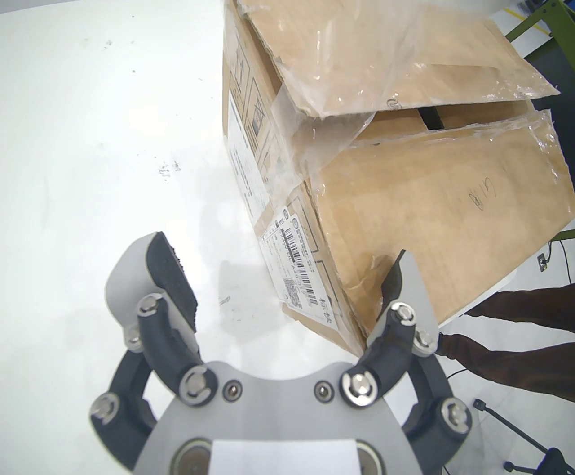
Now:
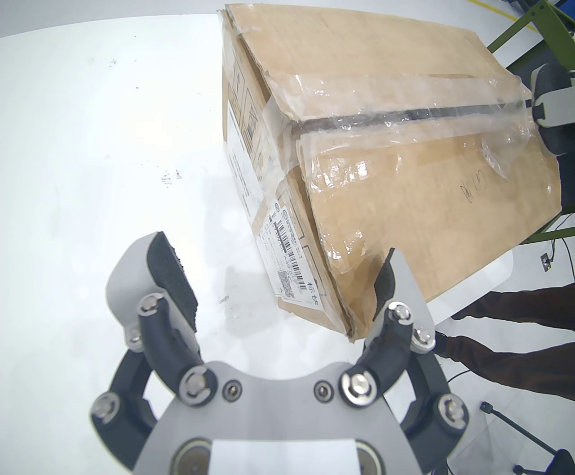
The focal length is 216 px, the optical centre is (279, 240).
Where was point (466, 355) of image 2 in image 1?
[462, 353]
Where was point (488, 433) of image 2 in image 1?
[481, 430]
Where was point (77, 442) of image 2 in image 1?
[72, 440]
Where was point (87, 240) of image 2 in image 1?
[80, 234]
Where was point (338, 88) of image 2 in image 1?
[355, 78]
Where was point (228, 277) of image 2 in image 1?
[227, 276]
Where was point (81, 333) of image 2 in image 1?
[75, 331]
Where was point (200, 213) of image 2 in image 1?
[199, 208]
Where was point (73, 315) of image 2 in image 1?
[66, 313]
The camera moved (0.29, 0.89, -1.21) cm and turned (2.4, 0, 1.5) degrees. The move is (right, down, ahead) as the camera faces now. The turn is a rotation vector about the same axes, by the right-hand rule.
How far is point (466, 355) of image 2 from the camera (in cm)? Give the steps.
Match in image 1: (462, 353)
Lens distortion: too large to triangulate
Estimated depth ≈ 86.9 cm
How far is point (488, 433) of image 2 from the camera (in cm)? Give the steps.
Match in image 1: (481, 430)
Lens distortion: too large to triangulate
Estimated depth ≈ 107.6 cm
